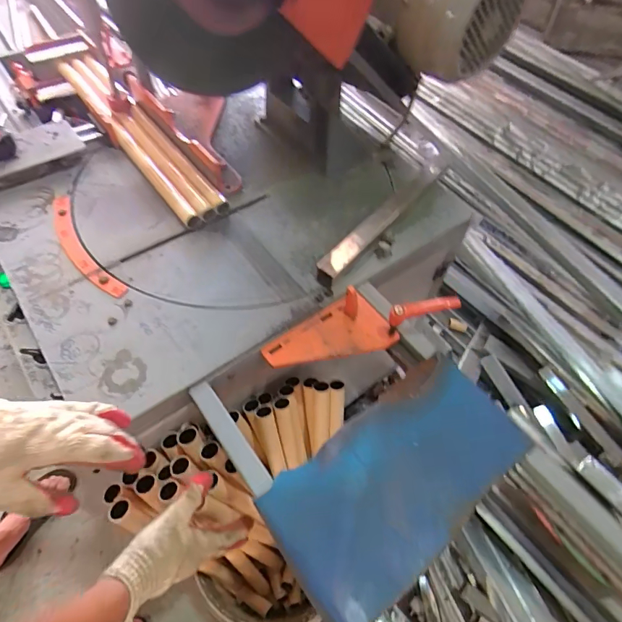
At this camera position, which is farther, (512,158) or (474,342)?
(512,158)

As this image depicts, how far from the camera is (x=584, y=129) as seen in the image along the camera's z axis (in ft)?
5.473

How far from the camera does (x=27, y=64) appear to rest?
88.9cm

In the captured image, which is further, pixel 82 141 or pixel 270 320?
pixel 82 141

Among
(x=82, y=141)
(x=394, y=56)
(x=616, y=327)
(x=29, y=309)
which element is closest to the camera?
(x=29, y=309)

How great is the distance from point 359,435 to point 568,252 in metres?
1.246

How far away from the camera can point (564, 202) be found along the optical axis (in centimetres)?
146.7

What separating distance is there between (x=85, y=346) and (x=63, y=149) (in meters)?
0.400

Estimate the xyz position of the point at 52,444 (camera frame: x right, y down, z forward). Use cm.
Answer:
(-21.9, 11.3, 35.3)

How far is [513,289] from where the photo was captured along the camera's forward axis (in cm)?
122.5

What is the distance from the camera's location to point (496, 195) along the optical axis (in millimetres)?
1506

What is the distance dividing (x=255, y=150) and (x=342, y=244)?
301mm

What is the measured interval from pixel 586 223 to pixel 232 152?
1.250 meters

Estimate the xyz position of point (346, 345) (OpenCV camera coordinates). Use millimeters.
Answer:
(49, 48, 585)

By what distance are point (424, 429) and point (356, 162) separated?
1.612 feet

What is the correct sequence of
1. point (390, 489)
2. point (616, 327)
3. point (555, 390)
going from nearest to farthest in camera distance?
1. point (390, 489)
2. point (555, 390)
3. point (616, 327)

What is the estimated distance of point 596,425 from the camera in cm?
103.6

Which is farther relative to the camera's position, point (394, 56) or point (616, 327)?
point (616, 327)

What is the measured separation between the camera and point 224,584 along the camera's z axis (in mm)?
843

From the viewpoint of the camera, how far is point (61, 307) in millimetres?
594

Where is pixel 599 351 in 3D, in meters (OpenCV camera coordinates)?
(0.768, 0.107, 1.114)

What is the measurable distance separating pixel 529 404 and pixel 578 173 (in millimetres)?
957

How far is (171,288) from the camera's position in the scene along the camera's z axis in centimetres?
62.0
